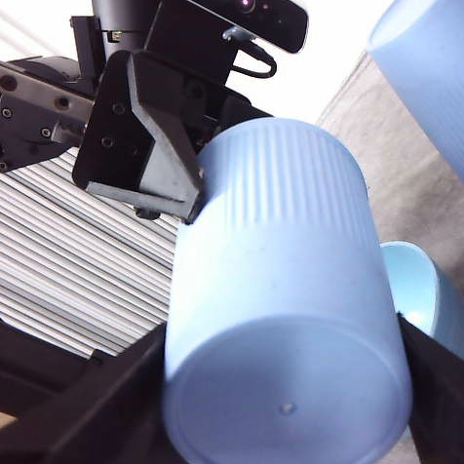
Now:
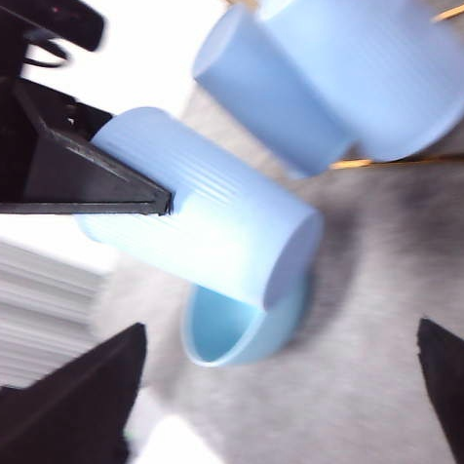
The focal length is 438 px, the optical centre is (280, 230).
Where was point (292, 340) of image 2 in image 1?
hidden
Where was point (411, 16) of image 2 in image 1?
out of view
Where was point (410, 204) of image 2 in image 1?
out of view
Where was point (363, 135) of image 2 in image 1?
out of view
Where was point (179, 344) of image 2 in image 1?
hidden
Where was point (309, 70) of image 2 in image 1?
out of view
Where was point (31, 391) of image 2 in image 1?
on the gripper
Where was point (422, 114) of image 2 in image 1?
out of view
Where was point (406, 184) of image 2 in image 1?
out of view
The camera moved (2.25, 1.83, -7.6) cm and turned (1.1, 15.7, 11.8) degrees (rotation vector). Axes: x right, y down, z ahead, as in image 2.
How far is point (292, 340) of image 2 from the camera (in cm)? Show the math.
Same point in image 1: hidden, so can't triangulate
Estimated depth ~ 33.9 cm
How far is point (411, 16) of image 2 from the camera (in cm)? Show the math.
Same point in image 1: out of view, so can't triangulate
Estimated depth ~ 21.1 cm
